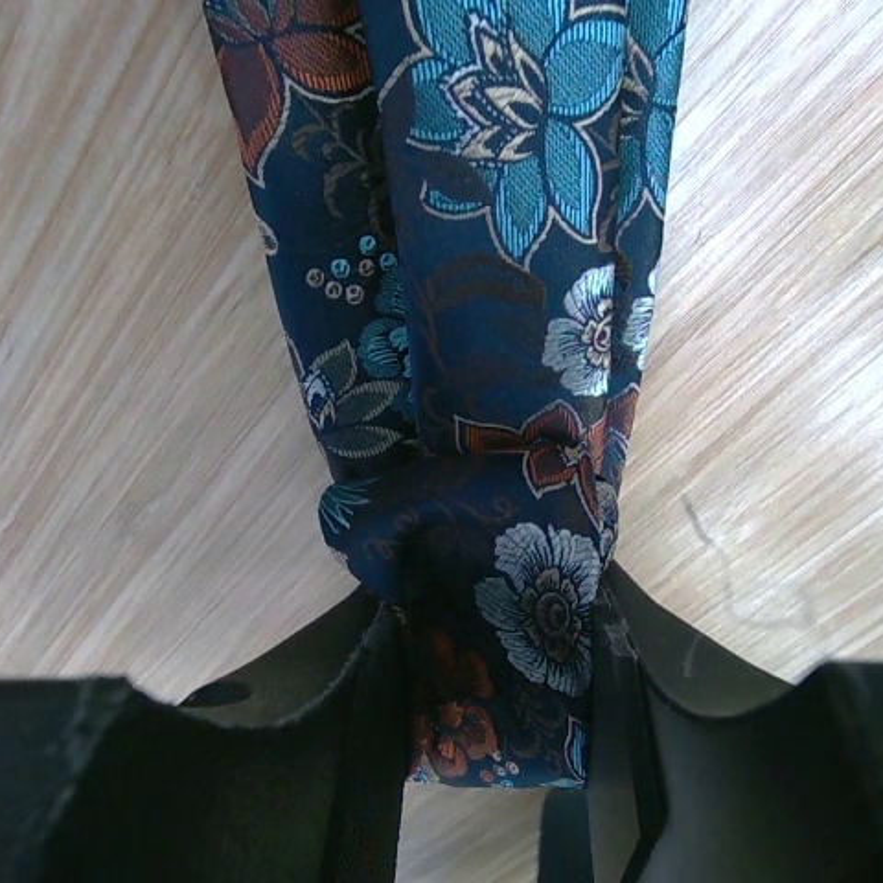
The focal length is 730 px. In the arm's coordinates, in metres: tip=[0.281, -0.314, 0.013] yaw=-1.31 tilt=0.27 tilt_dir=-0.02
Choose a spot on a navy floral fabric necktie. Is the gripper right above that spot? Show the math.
Navy floral fabric necktie: at (455, 160)
Going straight down, the gripper lands at: (500, 534)
Offset right in the picture ≈ -0.006 m
Offset up in the picture ≈ 0.077 m
Picture right, in the arm's axes = (cos(yaw), sin(yaw)) = (cos(-1.31), sin(-1.31)) = (0.258, -0.966)
Picture up, in the arm's axes = (-sin(yaw), cos(yaw)) = (0.966, 0.258)
Move = offset right * picture right + offset up * picture up = -0.006 * (0.258, -0.966) + 0.077 * (0.966, 0.258) = (0.073, 0.026) m
Target = tip + move = (0.281, -0.314) + (0.073, 0.026) = (0.354, -0.288) m
Length of the move = sqrt(0.073^2 + 0.026^2) = 0.077 m
Lined up (within 0.02 m)? 0.077 >= 0.02, so no
